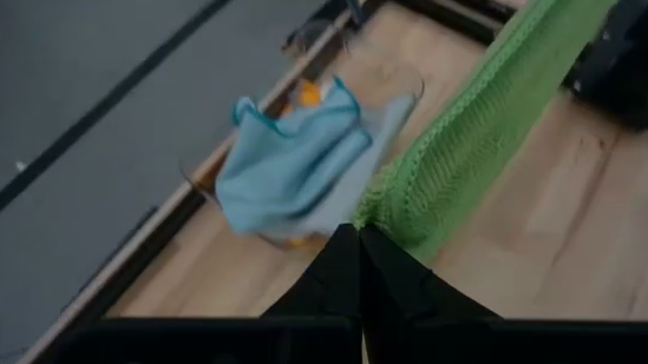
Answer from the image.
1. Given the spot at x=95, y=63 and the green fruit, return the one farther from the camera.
not visible
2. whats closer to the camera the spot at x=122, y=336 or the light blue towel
the spot at x=122, y=336
